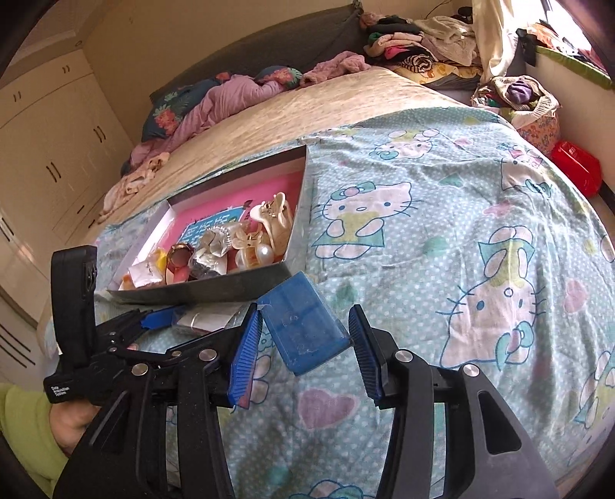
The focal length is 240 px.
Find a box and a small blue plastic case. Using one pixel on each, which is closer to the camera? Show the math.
Box: pixel (263, 177), depth ≈ 36.0 cm
Small blue plastic case: pixel (304, 328), depth ≈ 10.1 cm
Compare the depths: 10.1 < 36.0
Closer: small blue plastic case
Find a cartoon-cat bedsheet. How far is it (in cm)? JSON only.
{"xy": [464, 245], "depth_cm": 16.1}
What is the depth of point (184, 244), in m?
0.268
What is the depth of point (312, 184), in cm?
29.1
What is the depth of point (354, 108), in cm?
53.6
